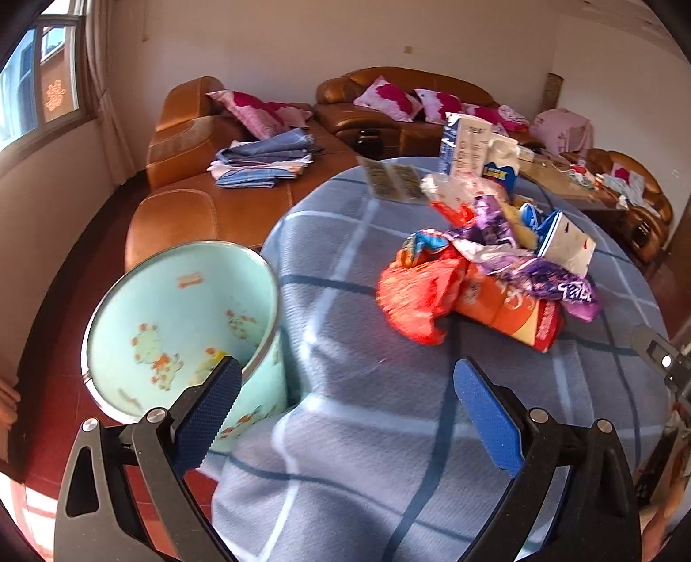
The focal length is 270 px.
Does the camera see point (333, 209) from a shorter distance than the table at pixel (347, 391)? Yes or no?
no

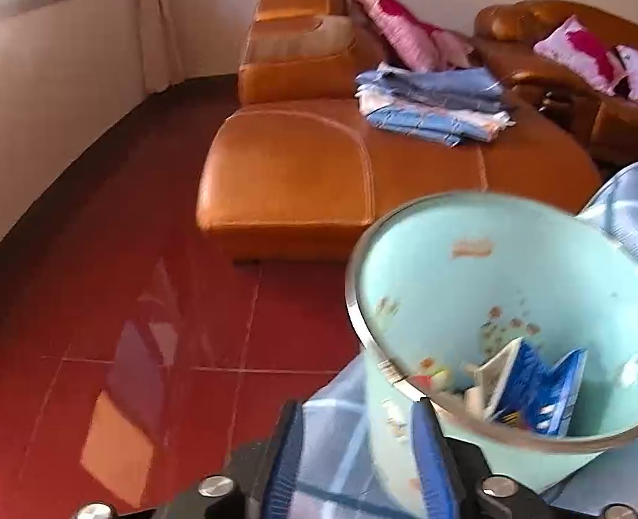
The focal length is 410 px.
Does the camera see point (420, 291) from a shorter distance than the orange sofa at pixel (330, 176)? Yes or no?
yes

